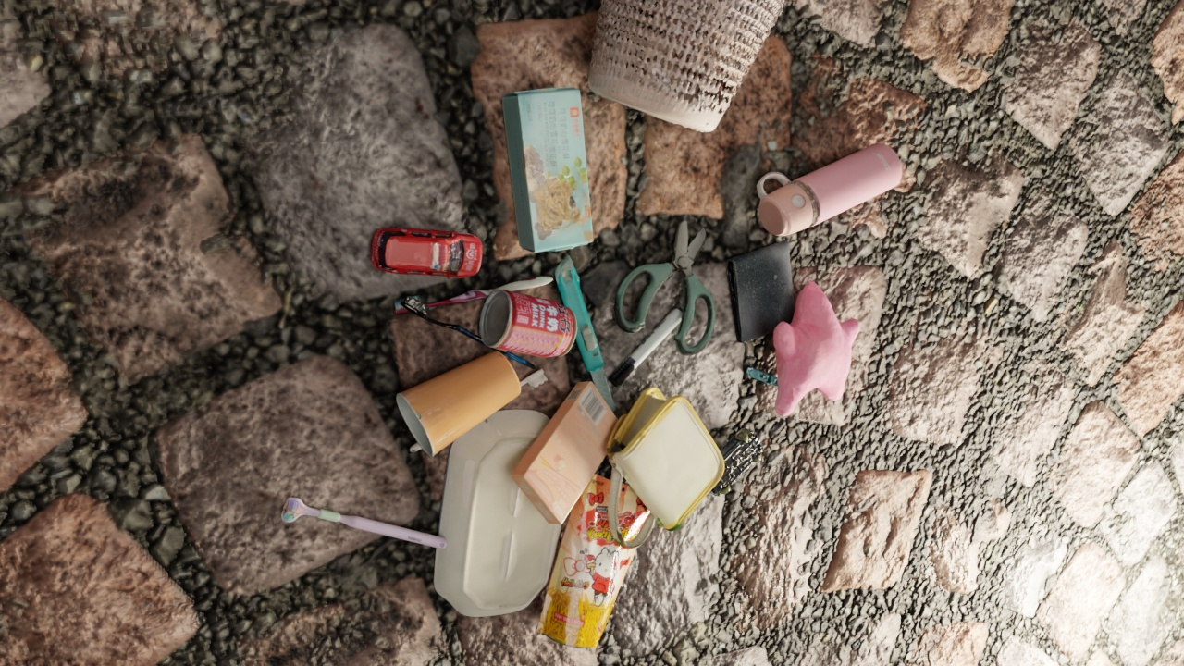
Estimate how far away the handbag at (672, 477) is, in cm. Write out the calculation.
Endpoints: (643, 390), (643, 541)
Real size ≈ 18.9 cm
Apparent size = 541 − 390 = 151 px
Focal length ≈ 850 px
Distance from the camera = focal length × real size / apparent size = 850 × 18.9 / 151 = 106.4 cm
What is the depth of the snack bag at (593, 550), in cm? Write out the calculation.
Endpoints: (623, 484), (565, 645)
Real size ≈ 21.7 cm
Apparent size = √((623 − 565)² + (645 − 484)²) = 171 px
Distance from the camera = focal length × real size / apparent size = 850 × 21.7 / 171 = 107.9 cm
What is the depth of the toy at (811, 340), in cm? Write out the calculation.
Endpoints: (815, 282), (784, 417)
Real size ≈ 18.8 cm
Apparent size = √((815 − 784)² + (417 − 282)²) = 139 px
Distance from the camera = focal length × real size / apparent size = 850 × 18.8 / 139 = 115.0 cm
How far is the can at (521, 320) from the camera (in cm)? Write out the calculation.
Endpoints: (479, 315), (575, 337)
Real size ≈ 11.1 cm
Apparent size = √((575 − 479)² + (337 − 315)²) = 98 px
Distance from the camera = focal length × real size / apparent size = 850 × 11.1 / 98 = 96.3 cm
